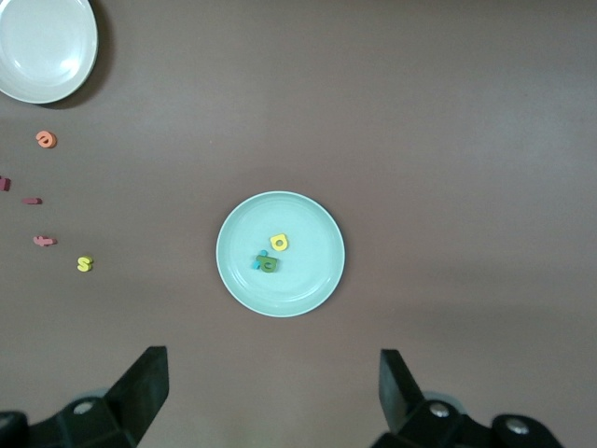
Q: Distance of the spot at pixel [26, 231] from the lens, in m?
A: 0.605 meters
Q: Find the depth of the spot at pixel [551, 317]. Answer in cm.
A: 56.7 centimeters
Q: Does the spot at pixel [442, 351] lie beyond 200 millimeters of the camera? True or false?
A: true
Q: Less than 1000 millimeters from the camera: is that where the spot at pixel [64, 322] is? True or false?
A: true
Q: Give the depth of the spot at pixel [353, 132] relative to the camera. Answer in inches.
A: 21.4 inches
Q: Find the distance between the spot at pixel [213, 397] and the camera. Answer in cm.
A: 62.9 centimeters
